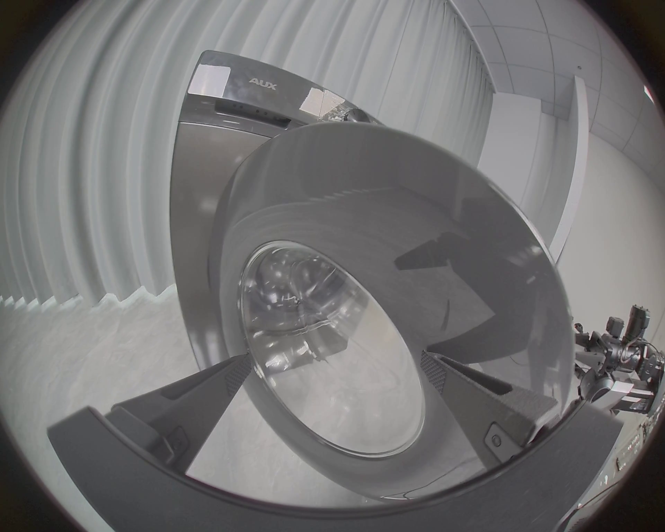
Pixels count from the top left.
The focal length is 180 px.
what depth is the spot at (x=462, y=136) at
approx. 130.6 cm
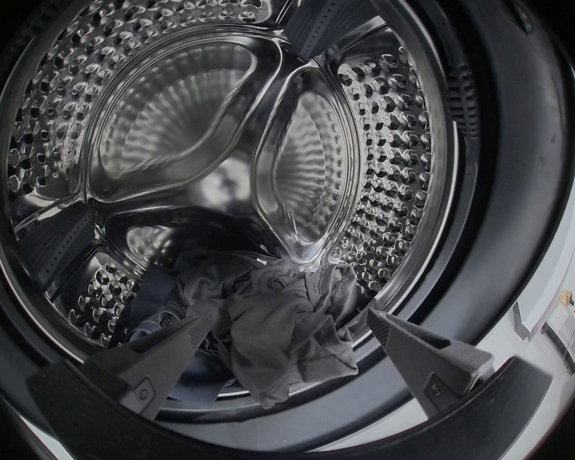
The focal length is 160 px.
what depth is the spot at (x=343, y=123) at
approx. 27.4 cm
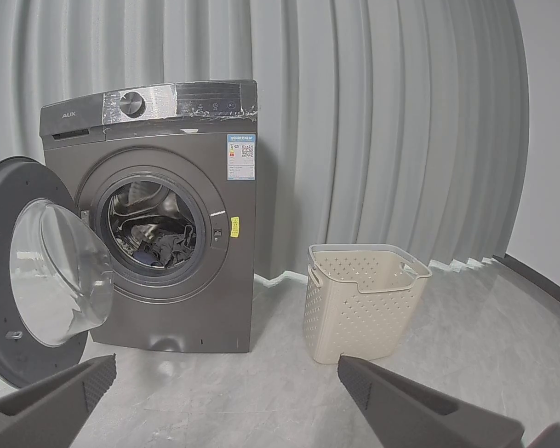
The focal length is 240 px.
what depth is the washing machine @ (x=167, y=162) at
approx. 53.4 cm
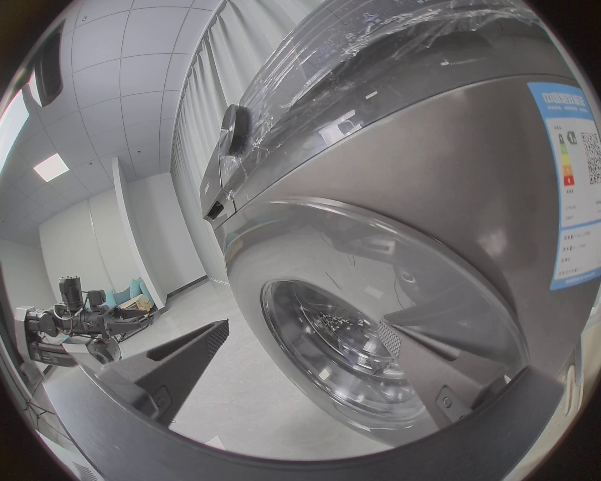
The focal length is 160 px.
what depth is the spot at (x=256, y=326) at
approx. 35.3 cm
